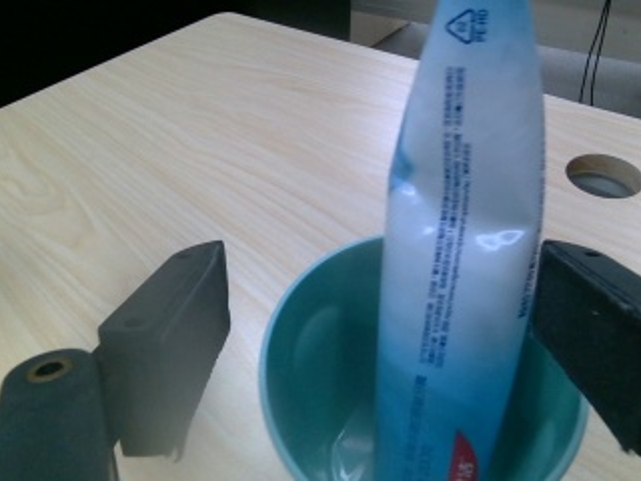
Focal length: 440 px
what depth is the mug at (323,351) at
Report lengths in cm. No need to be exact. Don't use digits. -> sixteen centimetres
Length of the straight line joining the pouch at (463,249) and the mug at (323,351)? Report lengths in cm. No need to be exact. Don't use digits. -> seven centimetres
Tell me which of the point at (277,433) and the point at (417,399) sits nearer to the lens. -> the point at (277,433)
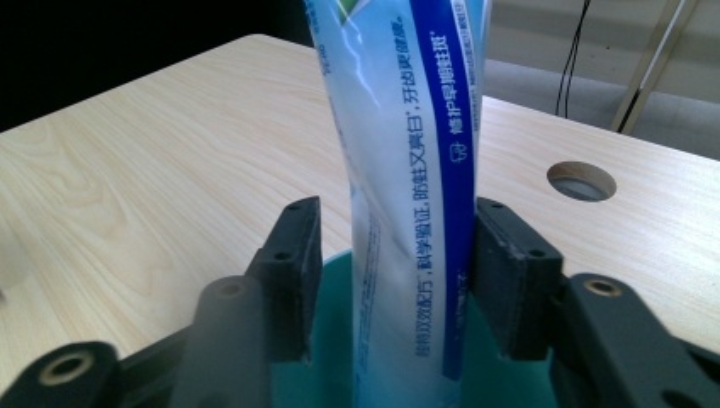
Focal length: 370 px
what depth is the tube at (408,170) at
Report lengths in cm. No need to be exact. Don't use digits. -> eight centimetres
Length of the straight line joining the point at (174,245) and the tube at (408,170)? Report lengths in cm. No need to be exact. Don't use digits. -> twenty-six centimetres
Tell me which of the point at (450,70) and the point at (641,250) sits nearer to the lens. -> the point at (450,70)
